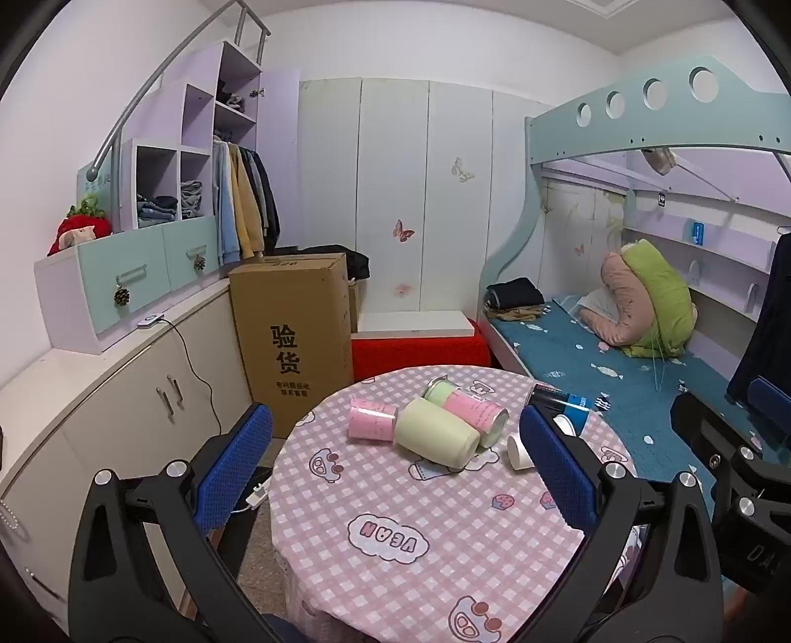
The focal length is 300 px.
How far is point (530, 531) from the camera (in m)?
0.28
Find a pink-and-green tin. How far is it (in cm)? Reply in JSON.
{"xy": [470, 407], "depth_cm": 42.9}
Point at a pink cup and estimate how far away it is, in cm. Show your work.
Location: (371, 420)
Edges: (347, 417), (394, 424)
Apparent span = √((394 − 347)² + (424 − 417)²) = 48 px
Physical span ≈ 6.9 cm
Distance = focal length × physical span ÷ apparent span = 300 × 6.9 ÷ 48 = 43.1 cm
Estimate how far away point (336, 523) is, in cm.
30.4
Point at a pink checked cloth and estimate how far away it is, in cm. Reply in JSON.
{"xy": [395, 568], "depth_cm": 24.7}
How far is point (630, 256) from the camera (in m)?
1.29
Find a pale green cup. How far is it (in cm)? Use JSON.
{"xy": [435, 437], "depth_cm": 38.4}
